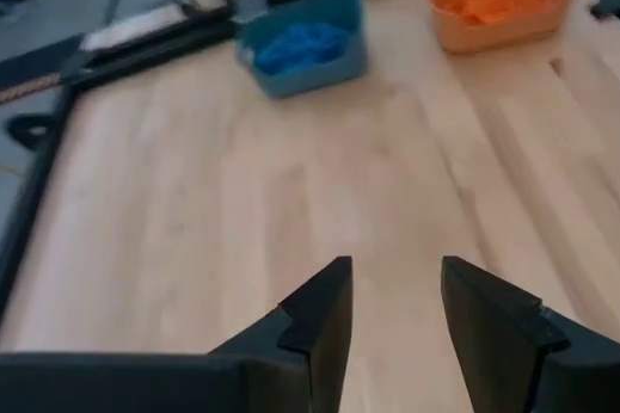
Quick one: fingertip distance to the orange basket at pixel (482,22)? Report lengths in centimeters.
~39.5 centimeters
